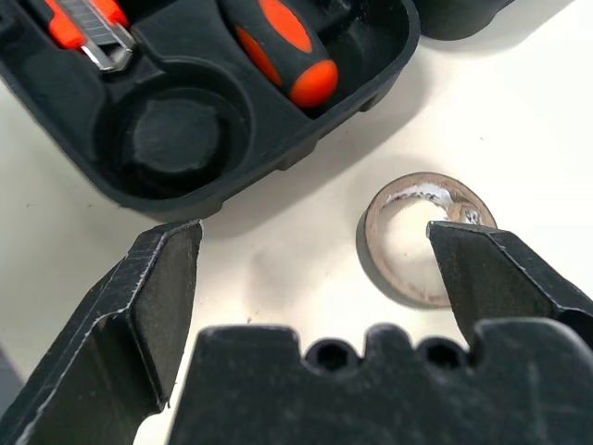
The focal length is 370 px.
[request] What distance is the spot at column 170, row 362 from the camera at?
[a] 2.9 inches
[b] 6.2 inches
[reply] [a]
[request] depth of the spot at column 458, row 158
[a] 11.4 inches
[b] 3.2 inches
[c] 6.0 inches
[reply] [c]
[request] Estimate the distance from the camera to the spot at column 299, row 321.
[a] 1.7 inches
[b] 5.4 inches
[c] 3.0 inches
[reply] [b]
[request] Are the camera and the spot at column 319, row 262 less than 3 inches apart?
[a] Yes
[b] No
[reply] [b]
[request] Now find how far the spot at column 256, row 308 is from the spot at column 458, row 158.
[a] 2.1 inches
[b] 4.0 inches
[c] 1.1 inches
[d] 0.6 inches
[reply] [b]
